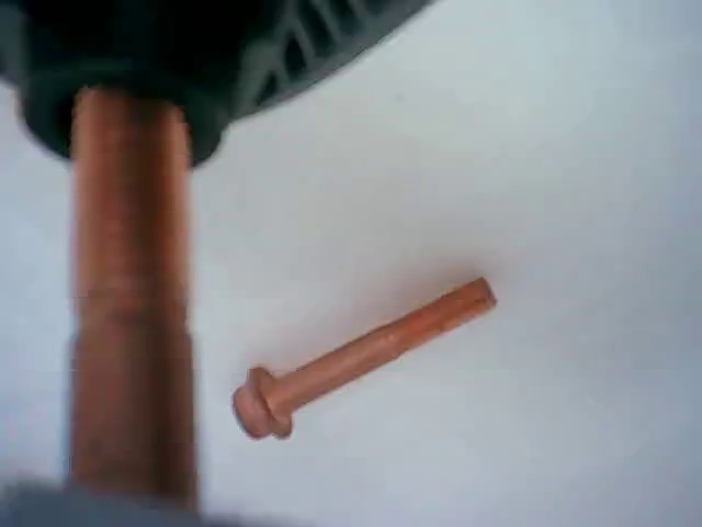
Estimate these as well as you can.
What is the distance between the camera and pixel (335, 477)? Give it in centimeters. No need to be exact.
20 cm
Taking 50 cm as the threshold, is pixel (357, 480) beyond it from the camera?
no
Give me the depth of pixel (380, 464). Give it in centimeters. No need to be exact.
20 cm
So how far away from us is pixel (335, 484) in this picture? Give it in centimeters. No need to be exact.
19 cm
What's the depth to pixel (218, 486)? Give it in centimeters. No need to be exact.
19 cm
